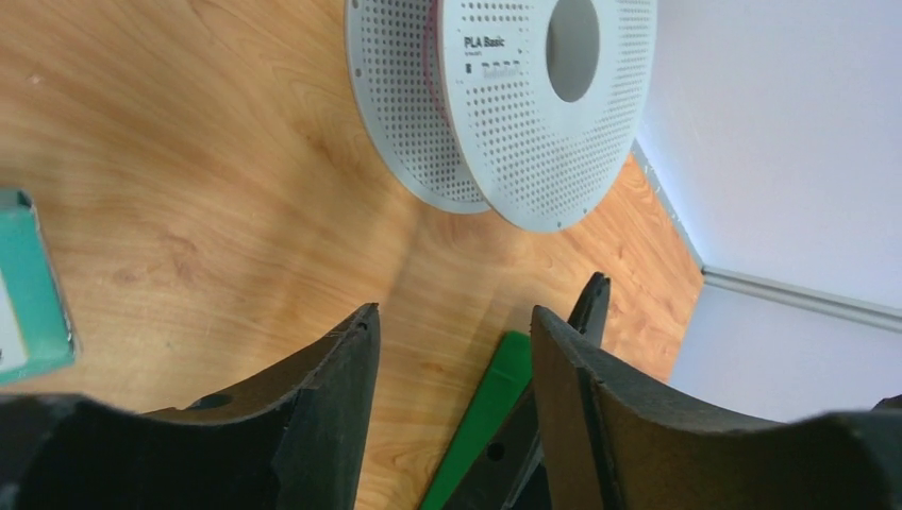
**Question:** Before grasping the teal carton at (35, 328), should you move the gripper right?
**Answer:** nope

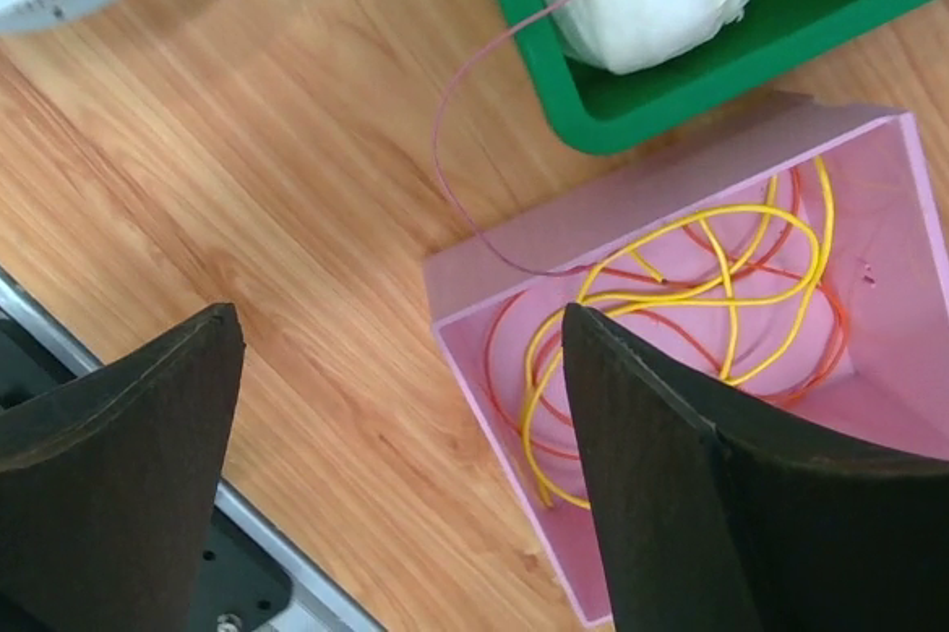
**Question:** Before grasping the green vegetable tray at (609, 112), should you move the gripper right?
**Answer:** yep

